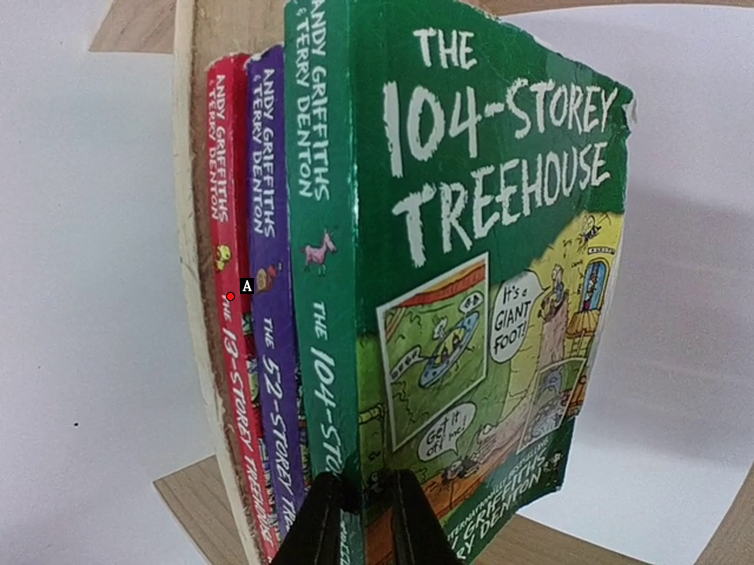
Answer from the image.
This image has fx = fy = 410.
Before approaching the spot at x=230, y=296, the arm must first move 4 centimetres to the left and 4 centimetres up.
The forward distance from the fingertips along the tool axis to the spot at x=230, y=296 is 3 centimetres.
